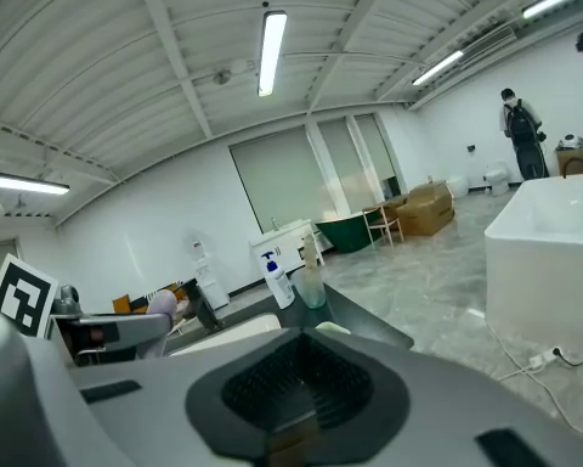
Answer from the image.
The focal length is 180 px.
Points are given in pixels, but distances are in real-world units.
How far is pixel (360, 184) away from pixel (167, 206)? Around 3.55 metres
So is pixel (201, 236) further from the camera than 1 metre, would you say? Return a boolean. True
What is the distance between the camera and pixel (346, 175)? Around 3.39 metres
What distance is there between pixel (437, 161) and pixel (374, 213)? Around 2.84 metres
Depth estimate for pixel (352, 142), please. Around 3.41 metres
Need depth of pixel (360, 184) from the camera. Around 3.45 metres
